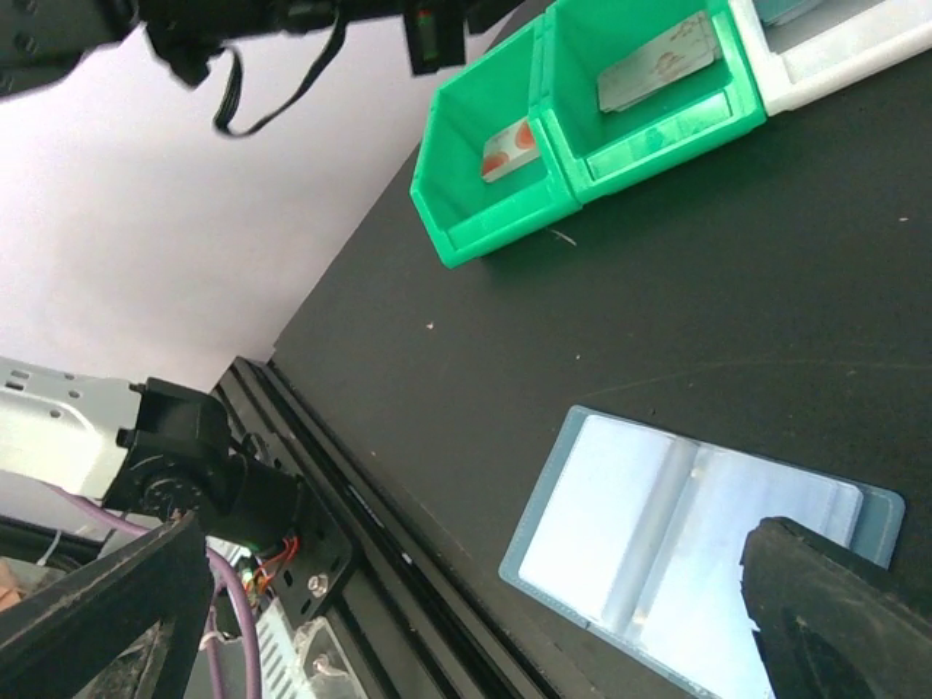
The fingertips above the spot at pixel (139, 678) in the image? yes
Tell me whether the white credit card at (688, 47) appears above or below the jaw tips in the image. above
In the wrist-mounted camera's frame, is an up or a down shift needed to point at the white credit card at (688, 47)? up
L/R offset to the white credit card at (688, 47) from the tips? 16.0 cm right
